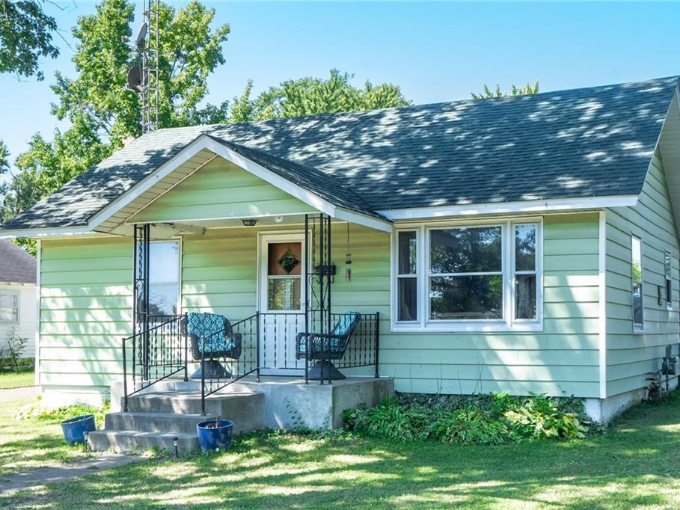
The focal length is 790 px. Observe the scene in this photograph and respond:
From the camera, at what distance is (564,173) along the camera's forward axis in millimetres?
10886

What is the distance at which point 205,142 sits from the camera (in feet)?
34.3

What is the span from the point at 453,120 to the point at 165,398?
7.19 meters

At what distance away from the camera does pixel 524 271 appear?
10.9 metres

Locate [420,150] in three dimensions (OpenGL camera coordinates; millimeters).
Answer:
(1335, 1741, -13115)

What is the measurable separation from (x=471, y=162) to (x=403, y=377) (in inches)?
136

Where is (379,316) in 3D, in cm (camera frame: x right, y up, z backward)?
(59, -92, -1173)

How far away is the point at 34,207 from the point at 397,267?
710cm

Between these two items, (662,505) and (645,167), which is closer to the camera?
(662,505)

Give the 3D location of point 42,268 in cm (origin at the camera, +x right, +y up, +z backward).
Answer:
(-541, -25, -1429)

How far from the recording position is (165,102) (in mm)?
27618

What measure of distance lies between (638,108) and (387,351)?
219 inches

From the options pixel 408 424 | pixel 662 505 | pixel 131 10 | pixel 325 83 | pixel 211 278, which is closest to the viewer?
pixel 662 505

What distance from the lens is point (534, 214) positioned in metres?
10.9

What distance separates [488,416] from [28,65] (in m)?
8.97

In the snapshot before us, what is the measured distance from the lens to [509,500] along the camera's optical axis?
676 cm

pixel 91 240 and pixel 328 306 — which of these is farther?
pixel 91 240

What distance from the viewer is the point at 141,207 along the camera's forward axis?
36.5 feet

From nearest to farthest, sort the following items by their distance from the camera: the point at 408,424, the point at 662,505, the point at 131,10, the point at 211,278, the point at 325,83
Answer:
the point at 662,505, the point at 408,424, the point at 211,278, the point at 131,10, the point at 325,83

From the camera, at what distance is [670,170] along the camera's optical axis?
49.4ft

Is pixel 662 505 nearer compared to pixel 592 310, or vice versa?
pixel 662 505

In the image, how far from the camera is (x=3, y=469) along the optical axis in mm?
8998

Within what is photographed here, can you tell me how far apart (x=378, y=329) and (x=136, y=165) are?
6388mm
